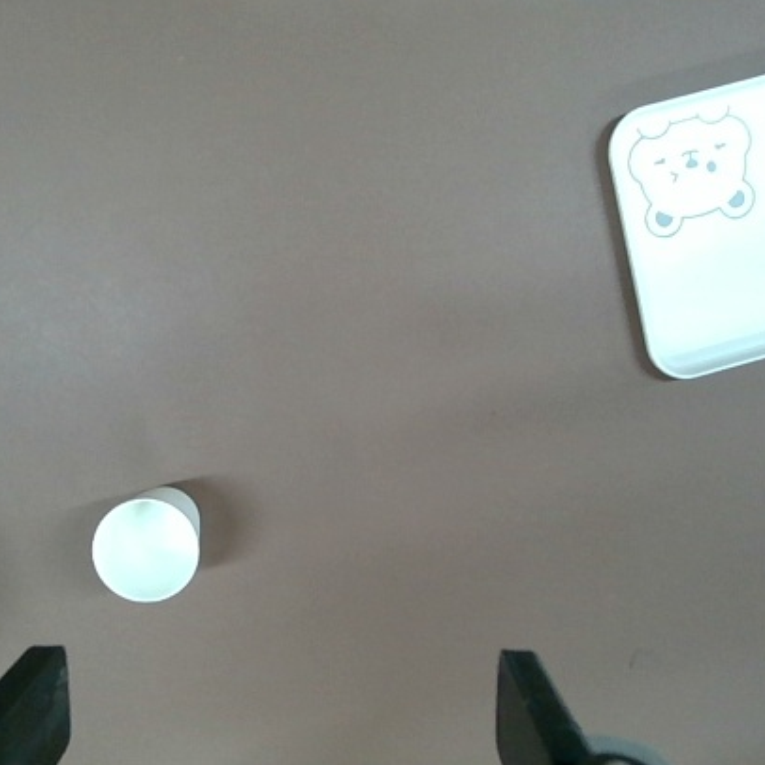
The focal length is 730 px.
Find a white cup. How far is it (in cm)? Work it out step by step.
Pixel: (147, 537)
Edges: (146, 492), (146, 602)
Span in the image = 602 - 492 = 110 px
True span ~ 7.9 cm
Depth = focal length * true span / span in the image = 730 * 7.9 / 110 = 52.4 cm
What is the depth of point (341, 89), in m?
0.57
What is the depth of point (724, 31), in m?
0.57
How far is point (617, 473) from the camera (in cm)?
61.9
